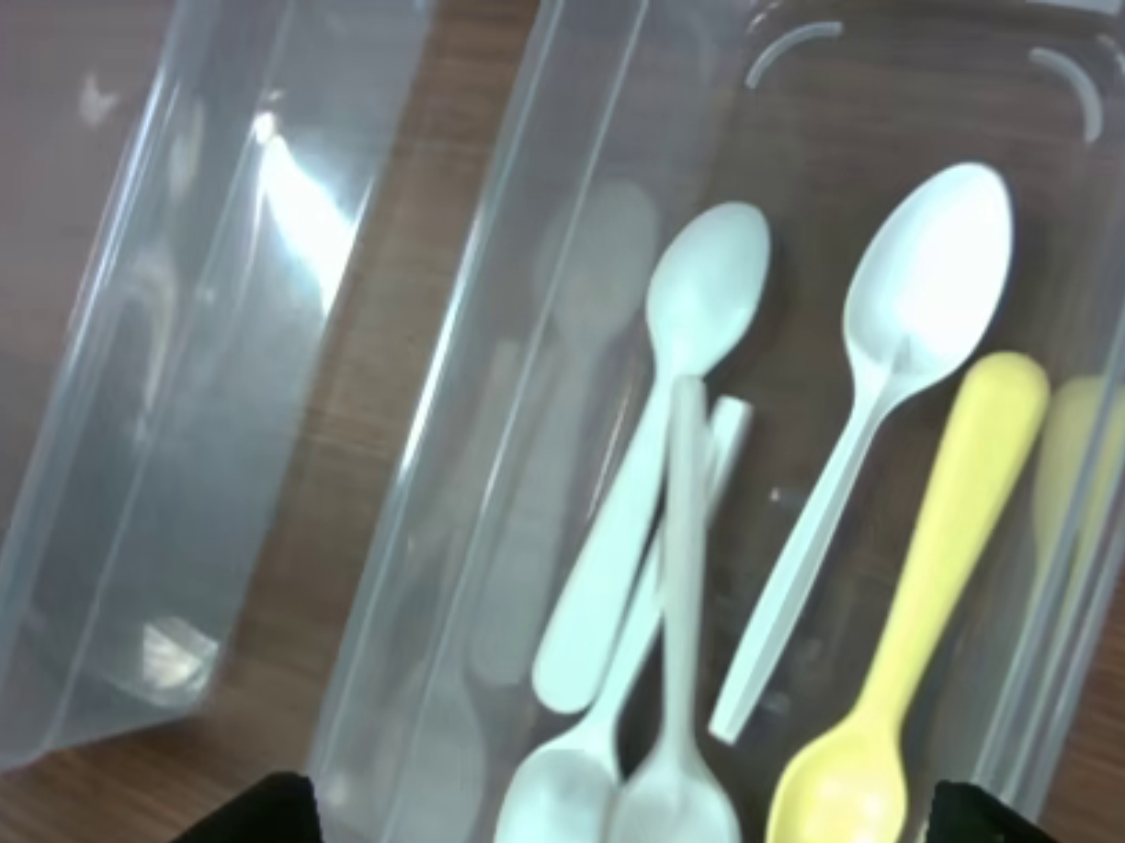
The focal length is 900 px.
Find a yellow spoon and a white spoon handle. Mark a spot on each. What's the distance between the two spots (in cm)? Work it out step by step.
Yellow spoon: at (839, 794), depth: about 23.7 cm
White spoon handle: at (773, 621), depth: about 25.6 cm
Offset in the image plane: about 4.6 cm
Depth offset = 25.6 - 23.7 = 1.9 cm
Total distance = sqrt(offset in the image plane^2 + depth offset^2) = sqrt(4.6^2 + 1.9^2) = 5.0 cm
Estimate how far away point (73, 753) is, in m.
0.33
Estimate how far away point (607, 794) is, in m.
0.26
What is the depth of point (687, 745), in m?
0.25
